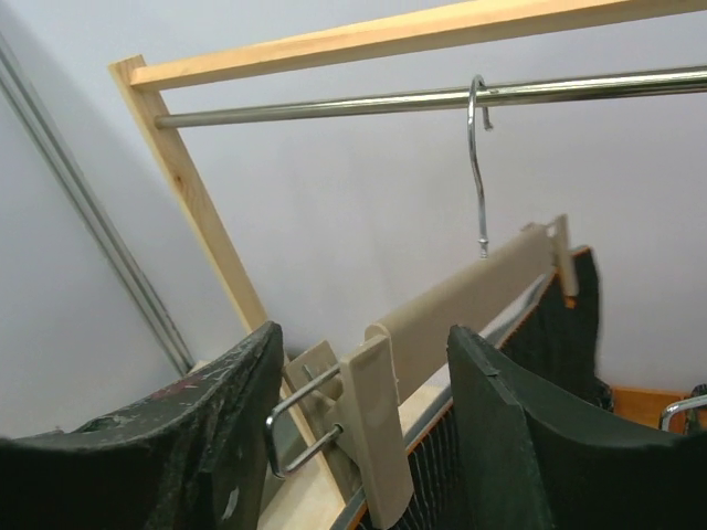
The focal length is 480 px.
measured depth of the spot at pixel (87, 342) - 899 mm.
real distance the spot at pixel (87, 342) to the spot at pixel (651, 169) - 937 mm.
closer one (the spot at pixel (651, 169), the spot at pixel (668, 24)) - The spot at pixel (668, 24).
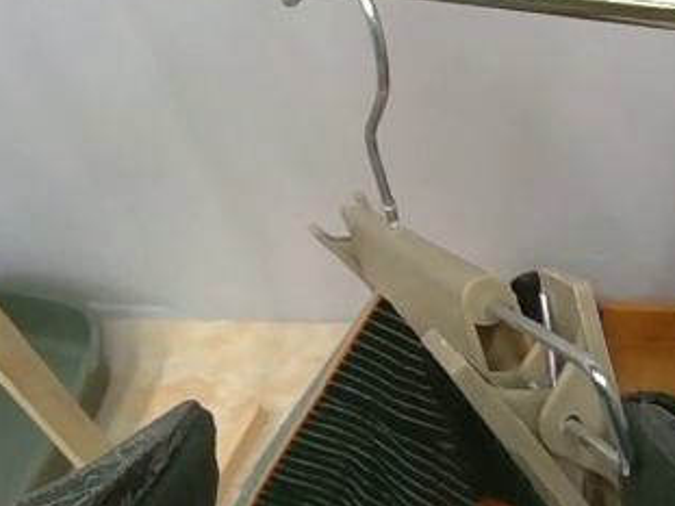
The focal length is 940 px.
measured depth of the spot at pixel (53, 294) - 946 mm.
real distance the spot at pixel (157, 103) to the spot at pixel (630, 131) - 348 mm.
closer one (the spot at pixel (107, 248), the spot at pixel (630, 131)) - The spot at pixel (630, 131).
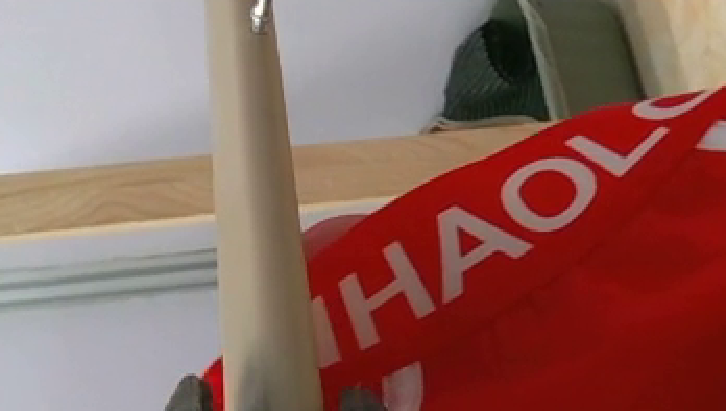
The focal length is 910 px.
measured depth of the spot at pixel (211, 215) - 326 mm.
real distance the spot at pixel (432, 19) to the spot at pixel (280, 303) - 554 mm.
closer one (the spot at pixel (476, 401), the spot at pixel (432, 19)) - The spot at pixel (476, 401).
